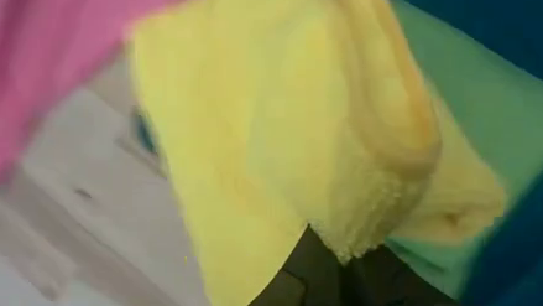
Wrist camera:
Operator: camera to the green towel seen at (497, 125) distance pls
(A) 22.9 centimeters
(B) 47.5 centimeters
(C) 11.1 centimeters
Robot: (A)
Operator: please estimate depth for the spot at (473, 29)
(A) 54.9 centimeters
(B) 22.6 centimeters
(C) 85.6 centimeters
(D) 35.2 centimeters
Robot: (B)
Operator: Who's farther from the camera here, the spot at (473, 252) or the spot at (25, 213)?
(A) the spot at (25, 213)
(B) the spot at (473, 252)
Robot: (A)
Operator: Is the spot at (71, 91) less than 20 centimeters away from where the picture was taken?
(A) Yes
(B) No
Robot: (B)
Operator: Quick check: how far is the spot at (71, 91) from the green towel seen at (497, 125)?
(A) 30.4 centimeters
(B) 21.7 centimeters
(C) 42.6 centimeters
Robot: (A)
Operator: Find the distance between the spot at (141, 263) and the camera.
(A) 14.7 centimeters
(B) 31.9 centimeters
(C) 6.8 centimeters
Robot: (B)
